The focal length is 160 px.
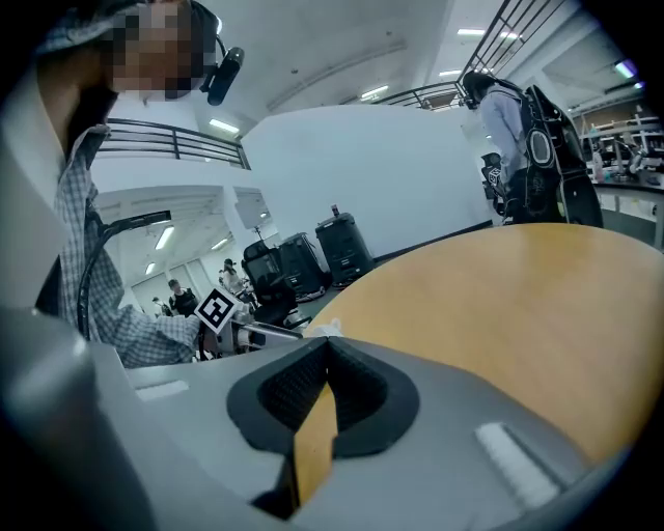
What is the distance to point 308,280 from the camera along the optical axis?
6.984 feet

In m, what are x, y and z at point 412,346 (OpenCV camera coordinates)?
(0.125, 0.132, 0.213)

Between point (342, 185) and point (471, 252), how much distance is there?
218.3 cm

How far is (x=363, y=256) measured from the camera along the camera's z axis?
1.897m

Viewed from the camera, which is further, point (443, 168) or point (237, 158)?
point (237, 158)

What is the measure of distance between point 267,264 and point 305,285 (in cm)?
76.2

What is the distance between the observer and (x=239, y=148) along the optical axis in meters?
2.475

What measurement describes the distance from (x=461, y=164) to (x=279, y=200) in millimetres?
2951

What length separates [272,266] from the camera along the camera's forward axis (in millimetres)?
1517

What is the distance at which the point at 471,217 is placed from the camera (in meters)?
1.879

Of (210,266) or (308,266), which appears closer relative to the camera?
(308,266)

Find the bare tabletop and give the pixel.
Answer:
(519,301)

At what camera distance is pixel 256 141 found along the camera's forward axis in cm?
230.2

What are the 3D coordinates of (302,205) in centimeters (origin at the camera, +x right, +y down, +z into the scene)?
(-48.4, -91.6, 244.7)

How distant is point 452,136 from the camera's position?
1.634 metres

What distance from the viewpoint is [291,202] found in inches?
97.41

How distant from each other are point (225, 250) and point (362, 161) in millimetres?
5996
